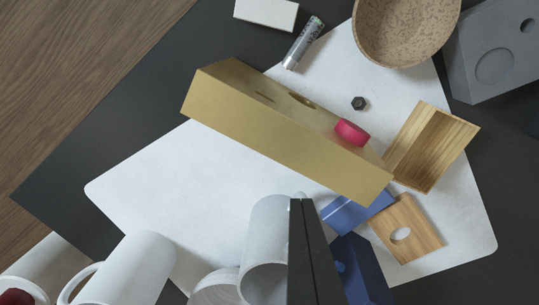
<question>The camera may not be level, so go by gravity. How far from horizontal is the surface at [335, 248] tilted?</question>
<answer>90°</answer>
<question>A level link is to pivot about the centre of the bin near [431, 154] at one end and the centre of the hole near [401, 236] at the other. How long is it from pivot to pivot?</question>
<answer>121 mm</answer>
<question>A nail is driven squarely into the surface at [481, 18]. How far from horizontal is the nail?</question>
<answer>90°</answer>
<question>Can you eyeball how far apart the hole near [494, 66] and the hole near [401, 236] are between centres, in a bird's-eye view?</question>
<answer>206 mm</answer>
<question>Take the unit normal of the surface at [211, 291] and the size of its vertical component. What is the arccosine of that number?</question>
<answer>41°</answer>
